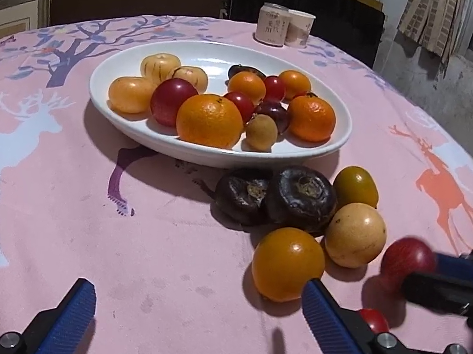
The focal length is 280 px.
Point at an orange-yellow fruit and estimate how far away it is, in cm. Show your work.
Location: (287, 257)
Opposite edges: (257, 290), (313, 237)
Apparent size = sqrt((313 - 257)^2 + (290 - 237)^2) = 77 px
Physical size: about 3.8 cm
Distance from the camera = focal length * physical size / apparent size = 280 * 3.8 / 77 = 13.8 cm
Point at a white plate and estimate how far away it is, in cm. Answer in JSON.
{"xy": [213, 57], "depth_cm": 33.6}
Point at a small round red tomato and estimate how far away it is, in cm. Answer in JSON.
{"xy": [374, 318], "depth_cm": 11.6}
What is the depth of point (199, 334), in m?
0.128
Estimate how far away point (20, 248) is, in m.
0.136
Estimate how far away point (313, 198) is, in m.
0.147
